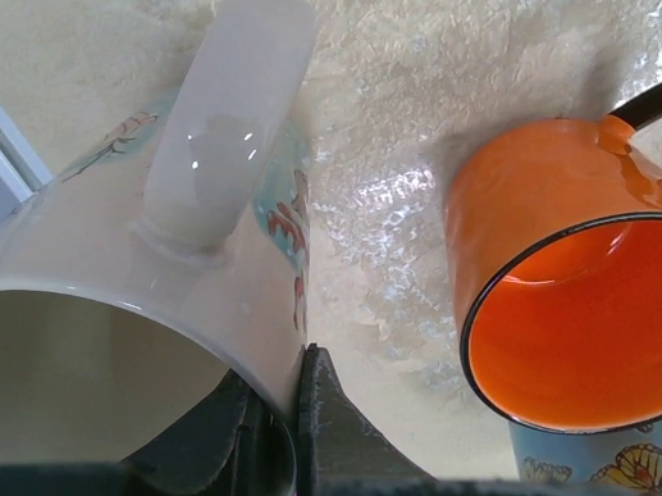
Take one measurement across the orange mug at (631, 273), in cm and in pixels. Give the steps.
Physical size ≈ 10.9 cm
Endpoints: (612, 111), (649, 420)
Apparent size = sqrt((649 - 612)^2 + (420 - 111)^2) = 311 px
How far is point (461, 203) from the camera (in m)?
0.21
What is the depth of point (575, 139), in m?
0.19
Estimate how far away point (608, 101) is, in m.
0.21
